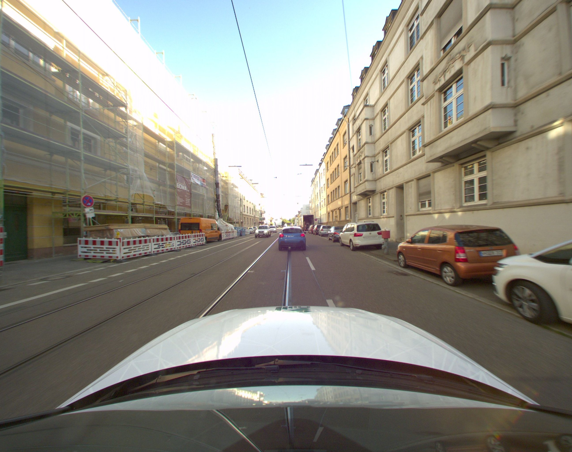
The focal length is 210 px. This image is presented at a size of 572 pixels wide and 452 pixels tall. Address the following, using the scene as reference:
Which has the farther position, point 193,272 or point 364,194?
point 364,194

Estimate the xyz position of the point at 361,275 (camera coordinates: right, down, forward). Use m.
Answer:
(2.19, 1.54, 6.51)

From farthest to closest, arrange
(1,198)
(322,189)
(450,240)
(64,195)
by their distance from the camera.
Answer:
(322,189) → (64,195) → (1,198) → (450,240)

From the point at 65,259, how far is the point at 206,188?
1739cm

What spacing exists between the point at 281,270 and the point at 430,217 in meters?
9.24

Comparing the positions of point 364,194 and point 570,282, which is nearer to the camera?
point 570,282

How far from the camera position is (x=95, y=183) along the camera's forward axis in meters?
11.5

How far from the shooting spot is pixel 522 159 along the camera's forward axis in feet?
23.0

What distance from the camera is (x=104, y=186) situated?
46.7 feet

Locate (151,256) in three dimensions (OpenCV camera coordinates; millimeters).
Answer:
(-7973, 1776, 12277)

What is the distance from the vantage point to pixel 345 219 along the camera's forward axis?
98.3ft

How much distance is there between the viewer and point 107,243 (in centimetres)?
1046

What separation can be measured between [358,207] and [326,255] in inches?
580

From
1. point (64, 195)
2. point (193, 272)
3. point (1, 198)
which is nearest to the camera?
point (193, 272)

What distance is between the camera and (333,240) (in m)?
19.0

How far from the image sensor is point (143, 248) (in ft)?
41.4

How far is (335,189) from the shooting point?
1402 inches

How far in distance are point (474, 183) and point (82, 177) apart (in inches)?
804

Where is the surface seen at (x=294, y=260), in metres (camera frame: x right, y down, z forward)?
(0.19, 1.56, 9.53)

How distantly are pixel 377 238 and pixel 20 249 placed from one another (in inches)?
705

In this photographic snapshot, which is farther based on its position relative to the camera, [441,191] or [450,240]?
[441,191]

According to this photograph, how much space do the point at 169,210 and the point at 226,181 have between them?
1525 centimetres

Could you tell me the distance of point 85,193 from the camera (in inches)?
508
